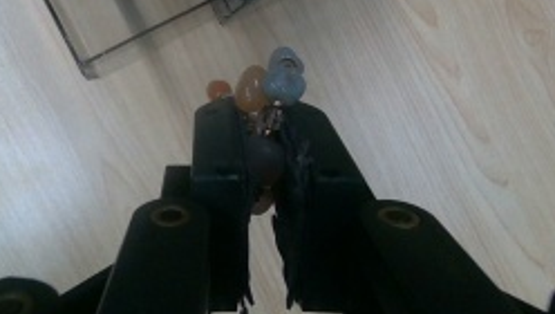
Prompt: distance from camera to point (45, 151)?
(A) 39.8 cm
(B) 59.0 cm
(C) 26.9 cm
Response: C

Prompt: Identify whichever of point (520, 182) and point (182, 52) lies farther from the camera.
(A) point (182, 52)
(B) point (520, 182)
Response: B

Prompt: Depth check: is point (386, 63) in front of point (16, 146) from the camera's point of view?
(A) Yes
(B) No
Response: B

